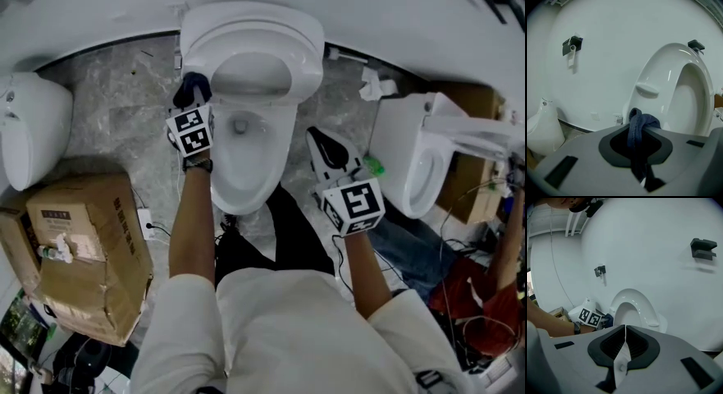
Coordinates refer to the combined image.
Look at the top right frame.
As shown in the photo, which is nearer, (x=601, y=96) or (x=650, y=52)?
(x=650, y=52)

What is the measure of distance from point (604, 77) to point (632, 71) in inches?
8.46

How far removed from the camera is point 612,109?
517 mm

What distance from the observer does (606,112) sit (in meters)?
0.536

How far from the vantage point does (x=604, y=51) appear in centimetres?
35.4

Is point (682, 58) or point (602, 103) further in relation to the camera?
point (602, 103)

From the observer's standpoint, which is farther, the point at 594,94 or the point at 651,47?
the point at 594,94

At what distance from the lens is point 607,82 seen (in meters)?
0.436

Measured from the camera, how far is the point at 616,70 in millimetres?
394

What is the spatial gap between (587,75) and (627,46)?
1.238 ft

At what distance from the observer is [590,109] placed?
554 millimetres

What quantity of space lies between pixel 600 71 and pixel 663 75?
43.2 centimetres

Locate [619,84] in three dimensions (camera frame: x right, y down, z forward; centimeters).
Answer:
(-4.0, -10.4, 42.7)

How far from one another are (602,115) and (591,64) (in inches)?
18.28

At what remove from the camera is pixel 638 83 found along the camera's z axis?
12.1 cm

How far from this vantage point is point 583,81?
1.500ft

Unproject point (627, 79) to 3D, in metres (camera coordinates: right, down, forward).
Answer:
(0.016, -0.132, 0.408)
